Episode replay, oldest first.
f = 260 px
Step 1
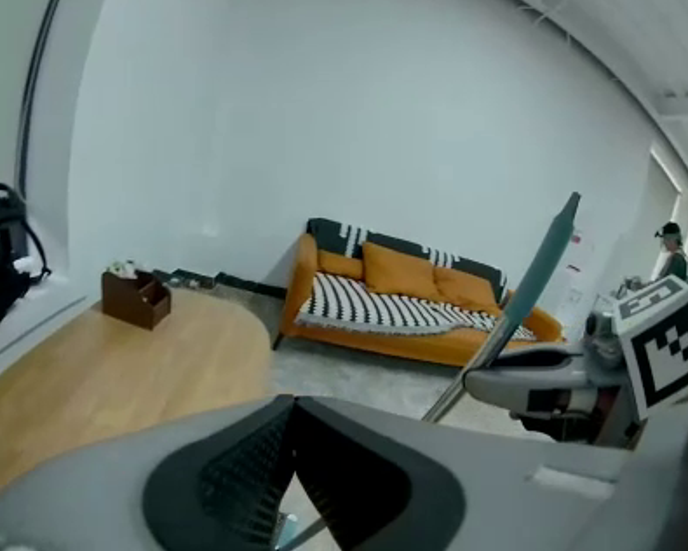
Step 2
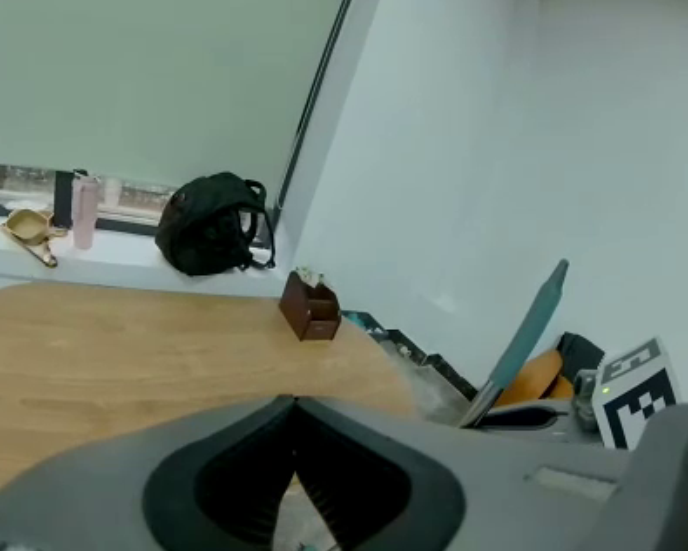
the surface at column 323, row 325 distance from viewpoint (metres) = 0.65
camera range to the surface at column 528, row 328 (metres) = 0.21
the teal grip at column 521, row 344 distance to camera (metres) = 0.21
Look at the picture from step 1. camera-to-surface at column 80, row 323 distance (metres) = 0.43
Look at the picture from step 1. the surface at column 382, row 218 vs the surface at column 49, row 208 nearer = surface at column 49, row 208
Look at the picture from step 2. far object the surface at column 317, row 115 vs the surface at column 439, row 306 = surface at column 439, row 306
